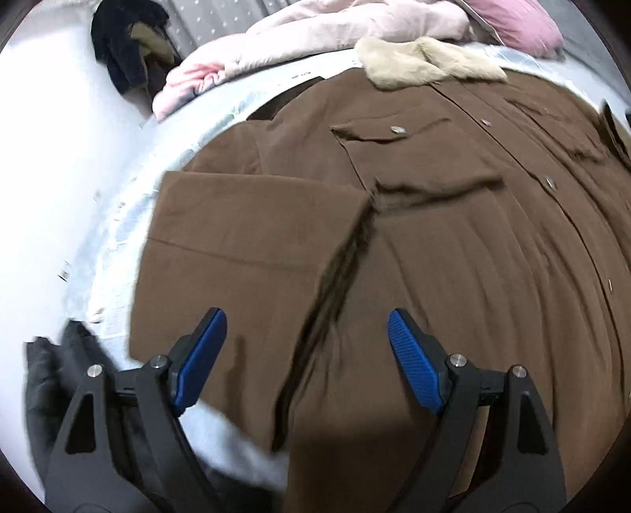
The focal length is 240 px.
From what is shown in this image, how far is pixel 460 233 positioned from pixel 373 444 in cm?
12.8

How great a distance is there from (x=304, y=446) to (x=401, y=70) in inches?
15.34

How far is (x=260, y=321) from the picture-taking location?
0.126 m

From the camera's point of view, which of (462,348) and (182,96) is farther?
(182,96)

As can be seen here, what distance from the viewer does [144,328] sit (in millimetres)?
138

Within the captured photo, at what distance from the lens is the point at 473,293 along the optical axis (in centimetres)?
10.9

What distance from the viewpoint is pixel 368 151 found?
0.575 feet

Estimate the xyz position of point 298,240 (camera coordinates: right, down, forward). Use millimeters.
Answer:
(-5, -7, 137)

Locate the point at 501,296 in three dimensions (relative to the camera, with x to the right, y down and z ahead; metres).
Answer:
(0.107, 0.024, 0.102)

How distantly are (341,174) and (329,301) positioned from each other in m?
0.095

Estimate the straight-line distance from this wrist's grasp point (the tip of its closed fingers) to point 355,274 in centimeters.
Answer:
3.6

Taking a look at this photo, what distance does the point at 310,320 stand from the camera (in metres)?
0.120

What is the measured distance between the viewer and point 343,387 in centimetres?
10.6

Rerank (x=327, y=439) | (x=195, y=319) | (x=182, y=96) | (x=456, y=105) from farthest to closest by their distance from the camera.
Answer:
(x=182, y=96)
(x=456, y=105)
(x=195, y=319)
(x=327, y=439)

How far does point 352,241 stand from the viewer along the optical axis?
0.135 meters

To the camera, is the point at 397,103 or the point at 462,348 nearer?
the point at 462,348

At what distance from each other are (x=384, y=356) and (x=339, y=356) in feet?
0.074

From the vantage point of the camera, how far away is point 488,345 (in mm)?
93

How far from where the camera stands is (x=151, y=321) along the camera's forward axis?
138 millimetres

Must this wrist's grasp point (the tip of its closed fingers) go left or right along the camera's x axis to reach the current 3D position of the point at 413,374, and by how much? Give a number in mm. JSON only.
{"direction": "right", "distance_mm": 40}

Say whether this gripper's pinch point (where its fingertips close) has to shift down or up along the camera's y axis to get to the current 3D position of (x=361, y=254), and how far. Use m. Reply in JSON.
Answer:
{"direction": "up", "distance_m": 0.034}

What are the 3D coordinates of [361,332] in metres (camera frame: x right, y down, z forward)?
(0.027, 0.040, 0.118)

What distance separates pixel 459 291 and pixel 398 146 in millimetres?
122

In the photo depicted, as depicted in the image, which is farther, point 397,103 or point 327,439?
point 397,103

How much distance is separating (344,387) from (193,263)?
0.118m

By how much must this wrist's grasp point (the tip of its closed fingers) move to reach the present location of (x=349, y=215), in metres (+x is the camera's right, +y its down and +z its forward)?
(0.024, -0.056, 0.005)

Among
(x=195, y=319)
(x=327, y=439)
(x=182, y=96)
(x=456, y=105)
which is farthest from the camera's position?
(x=182, y=96)
